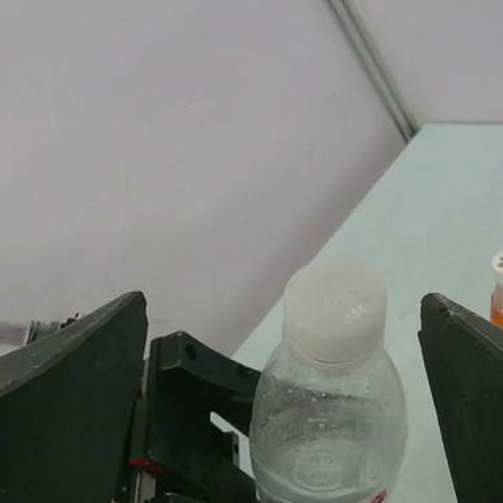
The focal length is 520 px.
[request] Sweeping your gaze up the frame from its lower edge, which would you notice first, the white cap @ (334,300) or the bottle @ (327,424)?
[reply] the bottle
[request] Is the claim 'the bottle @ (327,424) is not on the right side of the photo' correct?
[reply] no
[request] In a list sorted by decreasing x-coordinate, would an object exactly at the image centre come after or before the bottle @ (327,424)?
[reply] after
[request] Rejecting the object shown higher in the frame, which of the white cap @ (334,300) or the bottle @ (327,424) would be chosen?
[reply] the bottle
